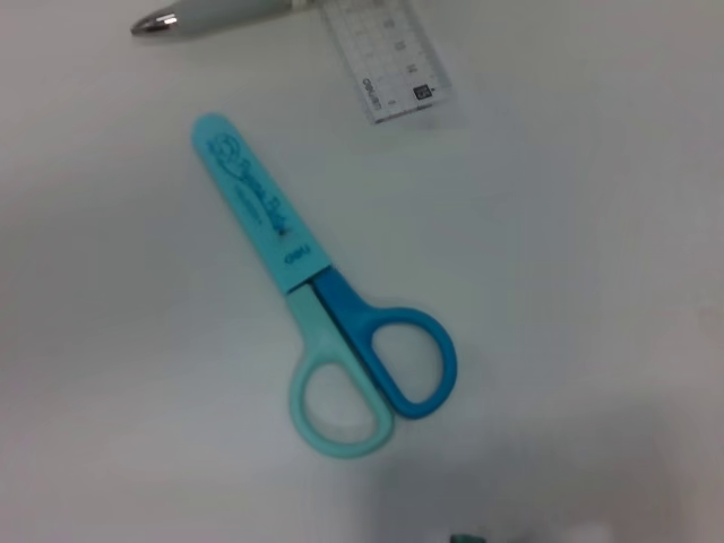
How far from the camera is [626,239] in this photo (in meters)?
0.227

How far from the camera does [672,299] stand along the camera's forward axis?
0.726ft

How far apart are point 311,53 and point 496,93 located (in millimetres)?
67

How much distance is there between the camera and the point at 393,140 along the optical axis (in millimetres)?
235

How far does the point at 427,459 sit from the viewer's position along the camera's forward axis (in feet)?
0.672

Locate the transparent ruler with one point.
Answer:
[390,55]

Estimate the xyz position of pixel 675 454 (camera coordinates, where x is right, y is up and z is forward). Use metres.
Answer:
(0.092, -0.054, 0.207)

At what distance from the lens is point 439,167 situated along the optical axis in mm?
233

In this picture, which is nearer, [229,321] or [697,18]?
[229,321]

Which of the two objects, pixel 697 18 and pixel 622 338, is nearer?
pixel 622 338

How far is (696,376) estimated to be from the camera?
21.4 centimetres

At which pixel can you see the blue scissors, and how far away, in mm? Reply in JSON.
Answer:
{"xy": [328, 327], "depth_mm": 212}

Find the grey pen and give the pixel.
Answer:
(186,13)

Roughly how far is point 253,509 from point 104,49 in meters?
0.165

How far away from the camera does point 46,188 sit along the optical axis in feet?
0.743

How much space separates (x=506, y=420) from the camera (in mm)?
209

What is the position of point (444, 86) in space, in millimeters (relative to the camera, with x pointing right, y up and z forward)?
(26, 66, 242)

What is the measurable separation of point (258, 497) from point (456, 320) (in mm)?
80

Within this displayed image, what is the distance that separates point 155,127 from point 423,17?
0.337 ft
